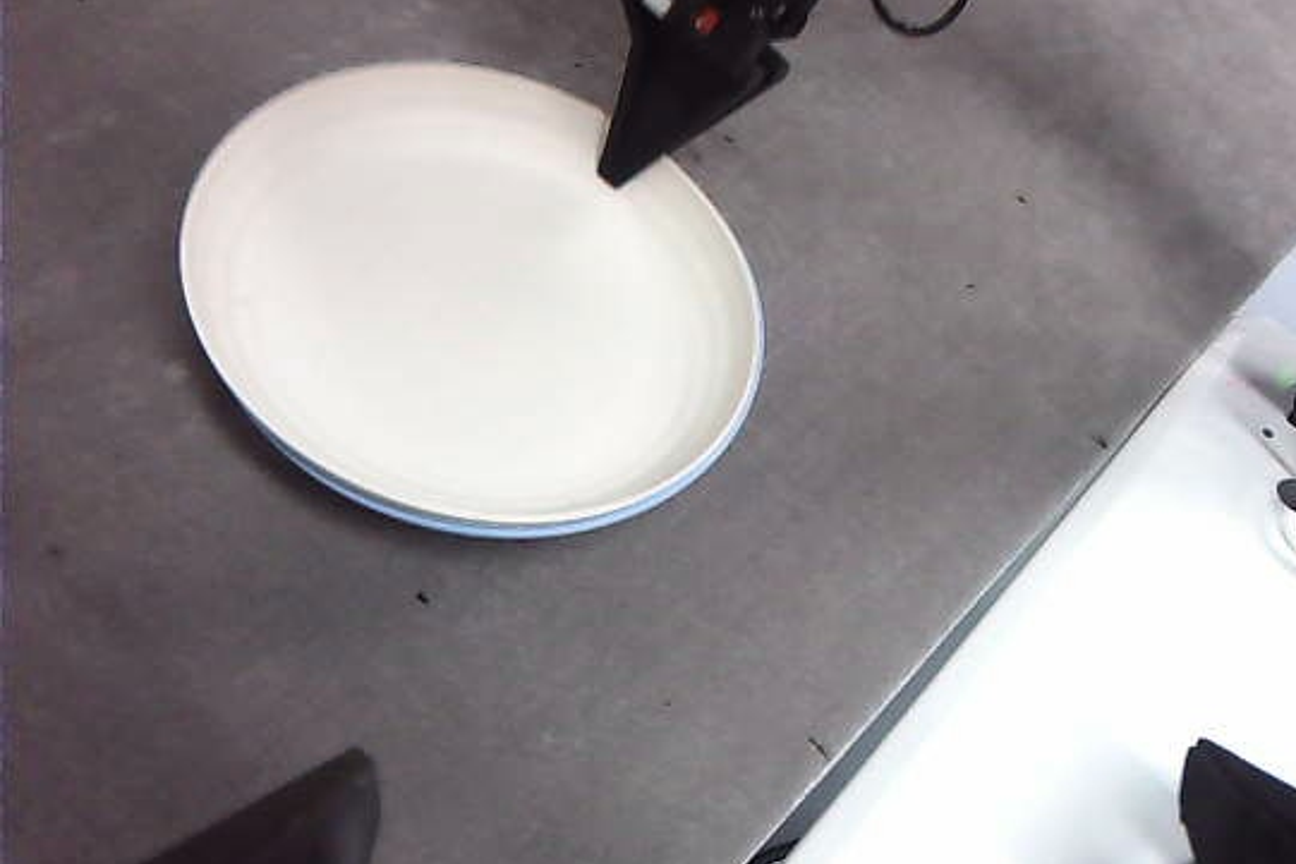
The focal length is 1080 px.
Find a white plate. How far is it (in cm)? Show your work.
Location: (492, 343)
Edges: (187, 207), (750, 394)
Apparent size = √((750 − 187)² + (394 − 207)²) = 593 px
Real size ≈ 22.6 cm
Depth = focal length × real size / apparent size = 1080 × 22.6 / 593 = 41.2 cm
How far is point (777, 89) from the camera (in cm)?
59.3
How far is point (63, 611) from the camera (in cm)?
36.8
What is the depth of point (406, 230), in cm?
45.8
